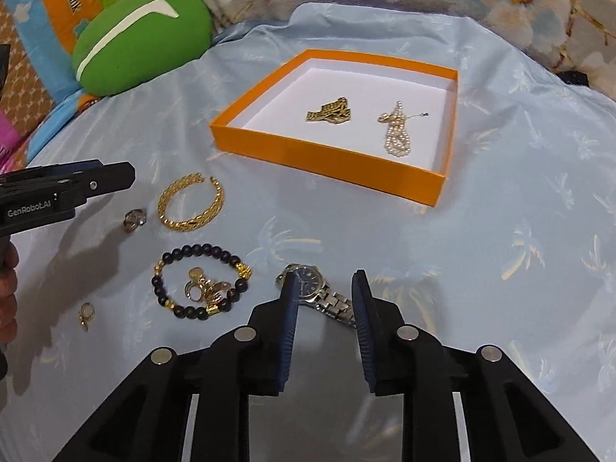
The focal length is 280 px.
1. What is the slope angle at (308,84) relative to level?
3°
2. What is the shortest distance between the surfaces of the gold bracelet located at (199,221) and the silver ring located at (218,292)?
54 millimeters
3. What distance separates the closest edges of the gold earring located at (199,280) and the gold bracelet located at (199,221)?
37 millimeters
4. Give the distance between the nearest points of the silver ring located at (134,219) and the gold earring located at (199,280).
77 millimeters
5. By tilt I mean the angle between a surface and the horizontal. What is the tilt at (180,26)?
54°
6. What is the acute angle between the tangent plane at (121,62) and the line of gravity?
28°
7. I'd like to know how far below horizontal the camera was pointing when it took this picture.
54°
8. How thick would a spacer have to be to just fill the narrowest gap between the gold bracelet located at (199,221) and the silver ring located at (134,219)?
12 millimeters
